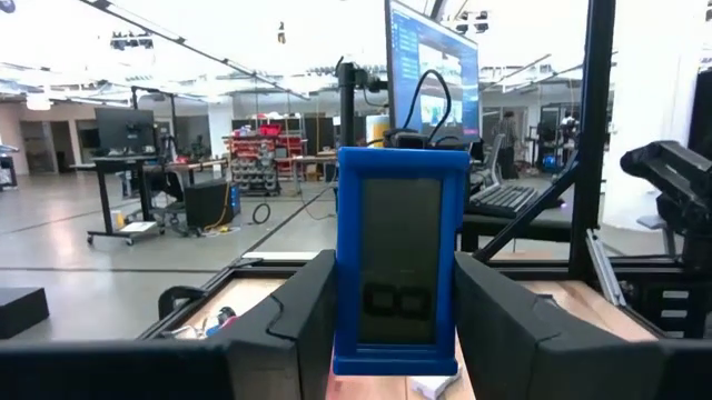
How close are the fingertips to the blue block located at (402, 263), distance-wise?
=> 1.2 centimetres
